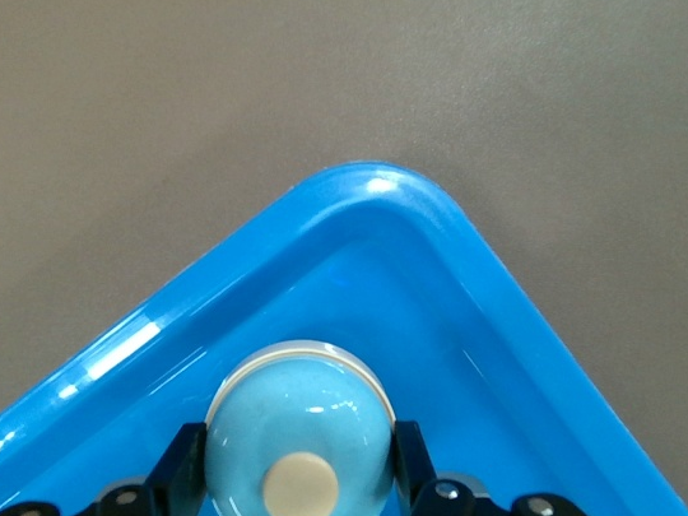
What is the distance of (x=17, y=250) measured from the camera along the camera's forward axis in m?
0.192

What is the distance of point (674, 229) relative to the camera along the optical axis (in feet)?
0.607

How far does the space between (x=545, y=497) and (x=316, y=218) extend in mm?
96

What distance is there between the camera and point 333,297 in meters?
0.185

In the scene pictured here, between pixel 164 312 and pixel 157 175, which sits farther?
pixel 157 175

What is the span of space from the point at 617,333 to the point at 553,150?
0.237 ft

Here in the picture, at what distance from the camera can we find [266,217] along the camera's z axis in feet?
0.509

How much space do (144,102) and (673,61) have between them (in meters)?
0.202

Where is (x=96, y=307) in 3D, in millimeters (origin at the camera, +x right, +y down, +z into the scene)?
(-98, 20, 191)

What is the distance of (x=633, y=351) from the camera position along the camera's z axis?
0.606 ft

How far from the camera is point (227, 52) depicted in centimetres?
19.1

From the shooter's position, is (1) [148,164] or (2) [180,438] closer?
(2) [180,438]

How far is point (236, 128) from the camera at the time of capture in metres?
0.191

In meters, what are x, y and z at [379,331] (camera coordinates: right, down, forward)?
(0.013, 0.028, 0.184)

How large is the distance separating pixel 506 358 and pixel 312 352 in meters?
0.063

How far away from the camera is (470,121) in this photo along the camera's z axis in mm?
188

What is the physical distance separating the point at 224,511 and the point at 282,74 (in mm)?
152

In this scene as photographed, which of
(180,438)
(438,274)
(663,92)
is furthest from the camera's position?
(663,92)

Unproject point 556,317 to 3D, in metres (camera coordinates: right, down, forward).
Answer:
(0.079, 0.022, 0.186)

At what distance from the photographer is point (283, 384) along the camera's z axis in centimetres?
13.8

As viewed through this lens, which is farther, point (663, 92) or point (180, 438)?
point (663, 92)

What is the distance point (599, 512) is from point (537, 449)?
2.9 cm

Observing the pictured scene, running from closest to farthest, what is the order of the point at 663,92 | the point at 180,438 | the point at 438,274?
1. the point at 180,438
2. the point at 438,274
3. the point at 663,92
